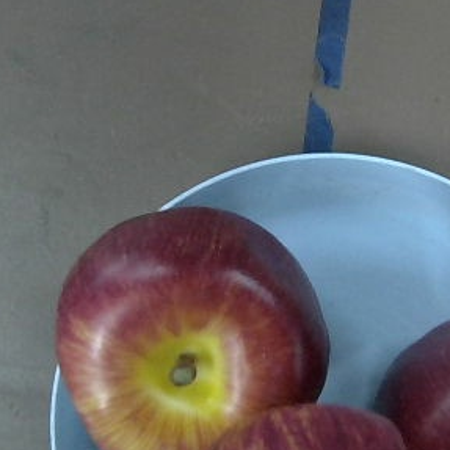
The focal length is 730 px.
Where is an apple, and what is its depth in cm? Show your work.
Pixel: (190, 325)
Opposite edges: (75, 404), (295, 259)
Size in the image = sqrt((295 - 75)^2 + (404 - 259)^2) = 263 px
Physical size: about 6.9 cm
Distance from the camera = focal length * physical size / size in the image = 730 * 6.9 / 263 = 19.2 cm
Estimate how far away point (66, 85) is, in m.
0.253
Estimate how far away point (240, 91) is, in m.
0.252
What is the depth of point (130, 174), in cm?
25.5
